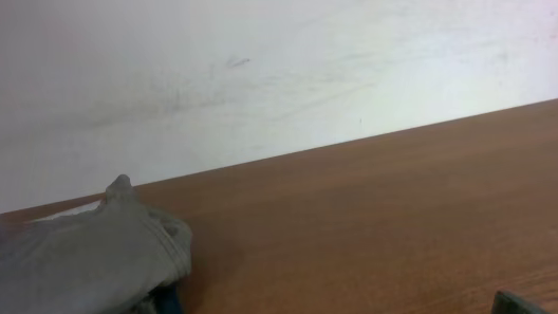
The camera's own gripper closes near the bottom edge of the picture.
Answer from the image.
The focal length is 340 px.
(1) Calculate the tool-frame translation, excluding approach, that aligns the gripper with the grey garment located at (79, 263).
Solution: 21.3 centimetres to the left, 11.5 centimetres down
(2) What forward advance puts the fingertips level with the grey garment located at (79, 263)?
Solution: 16.5 centimetres
